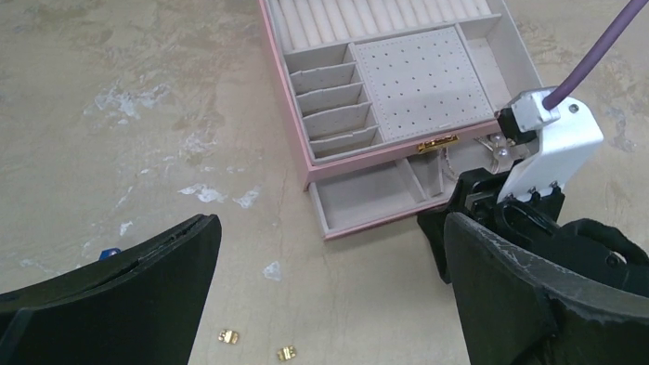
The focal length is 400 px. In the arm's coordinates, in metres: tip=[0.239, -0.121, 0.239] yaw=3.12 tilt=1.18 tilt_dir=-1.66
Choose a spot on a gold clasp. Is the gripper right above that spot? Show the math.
Gold clasp: at (436, 144)
Where the gripper would land: (299, 265)
Offset right in the picture ≈ 0.109 m
Offset up in the picture ≈ 0.097 m
Picture right, in the arm's axes = (cos(yaw), sin(yaw)) = (cos(3.12), sin(3.12)) = (-1.000, 0.022)
Picture up, in the arm's axes = (-sin(yaw), cos(yaw)) = (-0.022, -1.000)
Move = offset right × picture right + offset up × picture up = 0.109 × (-1.000, 0.022) + 0.097 × (-0.022, -1.000) = (-0.111, -0.095) m
Goal = tip + move = (0.239, -0.121) + (-0.111, -0.095) = (0.128, -0.216) m
Length of the move = √((-0.111)² + (-0.095)²) = 0.146 m
Lined up (within 0.02 m)? 0.146 ≥ 0.02, so no
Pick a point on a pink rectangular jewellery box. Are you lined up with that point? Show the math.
Pink rectangular jewellery box: at (398, 54)
Where the gripper would land: (299, 265)
Offset right in the picture ≈ 0.076 m
Offset up in the picture ≈ 0.178 m
Picture right, in the arm's axes = (cos(yaw), sin(yaw)) = (cos(3.12), sin(3.12)) = (-1.000, 0.022)
Picture up, in the arm's axes = (-sin(yaw), cos(yaw)) = (-0.022, -1.000)
Move = offset right × picture right + offset up × picture up = 0.076 × (-1.000, 0.022) + 0.178 × (-0.022, -1.000) = (-0.080, -0.176) m
Goal = tip + move = (0.239, -0.121) + (-0.080, -0.176) = (0.159, -0.297) m
Length of the move = √((-0.080)² + (-0.176)²) = 0.193 m
Lined up (within 0.02 m)? 0.193 ≥ 0.02, so no
